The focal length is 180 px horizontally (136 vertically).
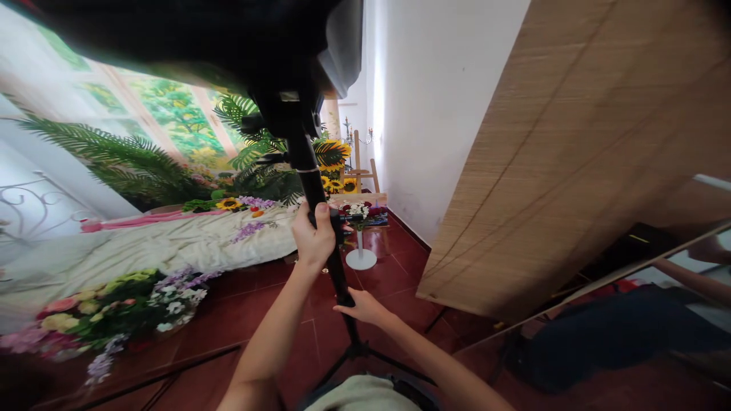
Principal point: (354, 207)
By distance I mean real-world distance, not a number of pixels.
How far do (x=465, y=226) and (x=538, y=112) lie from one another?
479 mm

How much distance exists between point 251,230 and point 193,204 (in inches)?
41.72

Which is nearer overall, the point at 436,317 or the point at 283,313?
the point at 283,313

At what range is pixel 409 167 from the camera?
1.69 meters

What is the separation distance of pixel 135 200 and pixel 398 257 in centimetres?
320.7

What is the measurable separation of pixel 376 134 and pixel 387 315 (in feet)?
7.23

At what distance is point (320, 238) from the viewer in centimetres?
23.2

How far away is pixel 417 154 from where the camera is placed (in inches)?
64.31

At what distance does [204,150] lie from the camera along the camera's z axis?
74.18 inches

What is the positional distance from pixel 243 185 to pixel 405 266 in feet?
5.42

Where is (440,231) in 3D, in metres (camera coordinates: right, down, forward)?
(0.352, 0.133, 0.747)

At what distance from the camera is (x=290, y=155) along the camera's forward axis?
0.18 m

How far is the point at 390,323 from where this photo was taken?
356 millimetres

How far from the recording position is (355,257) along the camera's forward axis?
1.64m

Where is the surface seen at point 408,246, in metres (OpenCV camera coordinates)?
(0.523, 0.525, 1.779)

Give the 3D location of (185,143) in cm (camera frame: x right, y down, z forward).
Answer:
(-166.0, -81.6, 176.8)

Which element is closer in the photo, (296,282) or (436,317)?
(296,282)

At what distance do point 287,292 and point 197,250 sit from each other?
1713mm

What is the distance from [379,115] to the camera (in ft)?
6.05

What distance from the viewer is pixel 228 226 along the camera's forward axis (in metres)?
1.72
